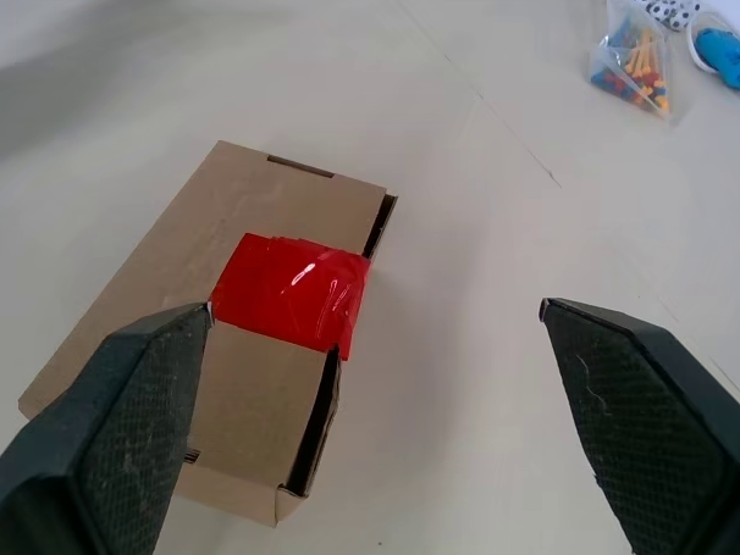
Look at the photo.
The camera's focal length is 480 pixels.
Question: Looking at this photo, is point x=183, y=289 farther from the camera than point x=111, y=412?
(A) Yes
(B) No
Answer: (A)

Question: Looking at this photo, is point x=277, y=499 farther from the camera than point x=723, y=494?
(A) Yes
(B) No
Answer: (A)

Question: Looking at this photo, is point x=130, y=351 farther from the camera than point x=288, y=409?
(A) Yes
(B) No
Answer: (B)

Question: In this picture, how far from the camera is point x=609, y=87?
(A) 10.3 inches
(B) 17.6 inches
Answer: (B)

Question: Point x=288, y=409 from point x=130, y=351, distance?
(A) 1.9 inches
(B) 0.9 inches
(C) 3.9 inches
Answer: (C)

